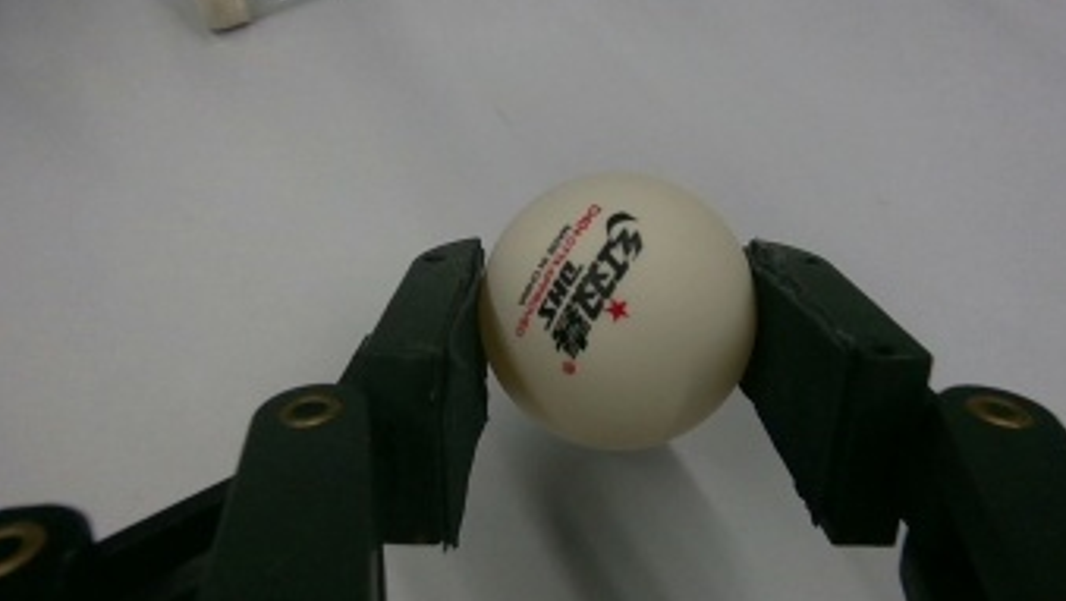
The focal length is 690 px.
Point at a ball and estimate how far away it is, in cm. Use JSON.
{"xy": [617, 291], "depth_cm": 6.9}
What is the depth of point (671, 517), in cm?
12.0
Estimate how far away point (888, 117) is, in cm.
16.8
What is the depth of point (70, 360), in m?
0.131
